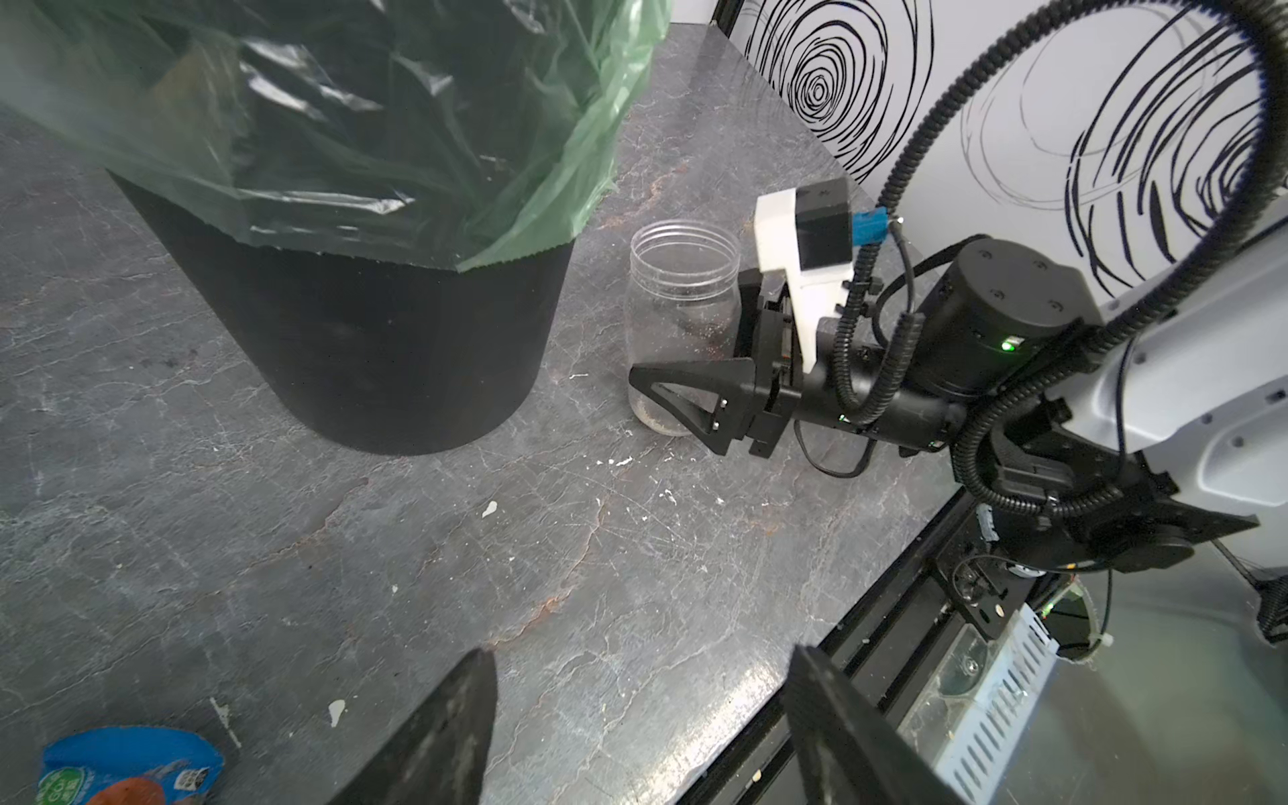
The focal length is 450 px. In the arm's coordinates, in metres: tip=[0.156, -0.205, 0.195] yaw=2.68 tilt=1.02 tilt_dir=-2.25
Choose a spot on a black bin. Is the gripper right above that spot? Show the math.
Black bin: at (396, 353)
Where the gripper would land: (524, 671)
Error right in the picture ≈ -0.082 m
Error up in the picture ≈ 0.110 m
Picture right, in the arm's axes = (cos(yaw), sin(yaw)) = (cos(2.68), sin(2.68)) = (-0.895, 0.445)
Picture up, in the arm's axes = (-sin(yaw), cos(yaw)) = (-0.445, -0.895)
Move = error right × picture right + error up × picture up = -0.082 × (-0.895, 0.445) + 0.110 × (-0.445, -0.895) = (0.024, -0.135) m
New position = tip + move = (0.156, -0.205) + (0.024, -0.135) = (0.180, -0.340) m
Length of the move = √(0.024² + (-0.135)²) = 0.137 m
Lined up (within 0.02 m)? 0.137 ≥ 0.02, so no
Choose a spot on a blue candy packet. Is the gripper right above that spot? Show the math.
Blue candy packet: at (114, 764)
Where the gripper would land: (524, 671)
Error right in the picture ≈ -0.162 m
Error up in the picture ≈ -0.031 m
Picture right, in the arm's axes = (cos(yaw), sin(yaw)) = (cos(2.68), sin(2.68)) = (-0.895, 0.445)
Picture up, in the arm's axes = (-sin(yaw), cos(yaw)) = (-0.445, -0.895)
Move = error right × picture right + error up × picture up = -0.162 × (-0.895, 0.445) + (-0.031) × (-0.445, -0.895) = (0.159, -0.044) m
New position = tip + move = (0.156, -0.205) + (0.159, -0.044) = (0.315, -0.249) m
Length of the move = √(0.159² + (-0.044)²) = 0.165 m
Lined up (within 0.02 m)? 0.165 ≥ 0.02, so no
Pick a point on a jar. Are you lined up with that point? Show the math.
Jar: at (691, 337)
Where the gripper would land: (524, 671)
Error right in the picture ≈ 0.079 m
Error up in the picture ≈ 0.185 m
Picture right, in the arm's axes = (cos(yaw), sin(yaw)) = (cos(2.68), sin(2.68)) = (-0.895, 0.445)
Picture up, in the arm's axes = (-sin(yaw), cos(yaw)) = (-0.445, -0.895)
Move = error right × picture right + error up × picture up = 0.079 × (-0.895, 0.445) + 0.185 × (-0.445, -0.895) = (-0.153, -0.130) m
New position = tip + move = (0.156, -0.205) + (-0.153, -0.130) = (0.003, -0.335) m
Length of the move = √((-0.153)² + (-0.130)²) = 0.201 m
Lined up (within 0.02 m)? 0.201 ≥ 0.02, so no
